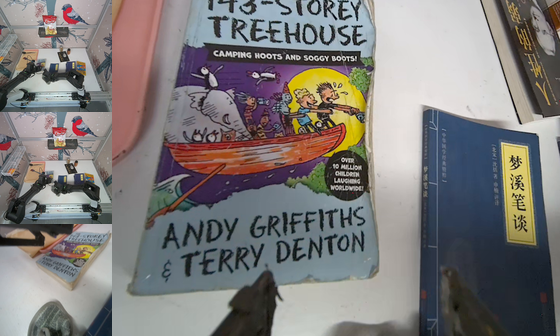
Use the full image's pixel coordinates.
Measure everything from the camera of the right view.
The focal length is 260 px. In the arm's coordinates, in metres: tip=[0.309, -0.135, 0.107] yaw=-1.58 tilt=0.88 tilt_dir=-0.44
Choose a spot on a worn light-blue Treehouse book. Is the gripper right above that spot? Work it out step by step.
Worn light-blue Treehouse book: at (274, 126)
Going straight down, the gripper lands at: (296, 255)
Gap right in the picture: about -0.021 m
Gap up in the picture: about 0.079 m
Picture right, in the arm's axes = (cos(yaw), sin(yaw)) = (cos(-1.58), sin(-1.58)) = (-0.009, -1.000)
Picture up, in the arm's axes = (-sin(yaw), cos(yaw)) = (1.000, -0.009)
Move = gap right * picture right + gap up * picture up = -0.021 * (-0.009, -1.000) + 0.079 * (1.000, -0.009) = (0.079, 0.020) m
Target = tip + move = (0.309, -0.135) + (0.079, 0.020) = (0.388, -0.115) m
Distance to move = sqrt(0.079^2 + 0.020^2) = 0.081 m
Lined up (within 0.02 m)? 0.081 >= 0.02, so no
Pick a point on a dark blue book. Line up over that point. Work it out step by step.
Dark blue book: at (484, 218)
Going straight down, the gripper lands at: (296, 255)
Gap right in the picture: about 0.181 m
Gap up in the picture: about 0.022 m
Picture right, in the arm's axes = (cos(yaw), sin(yaw)) = (cos(-1.58), sin(-1.58)) = (-0.009, -1.000)
Picture up, in the arm's axes = (-sin(yaw), cos(yaw)) = (1.000, -0.009)
Move = gap right * picture right + gap up * picture up = 0.181 * (-0.009, -1.000) + 0.022 * (1.000, -0.009) = (0.020, -0.181) m
Target = tip + move = (0.309, -0.135) + (0.020, -0.181) = (0.329, -0.316) m
Distance to move = sqrt(0.020^2 + (-0.181)^2) = 0.182 m
Lined up before the move (within 0.02 m)? 0.182 >= 0.02, so no
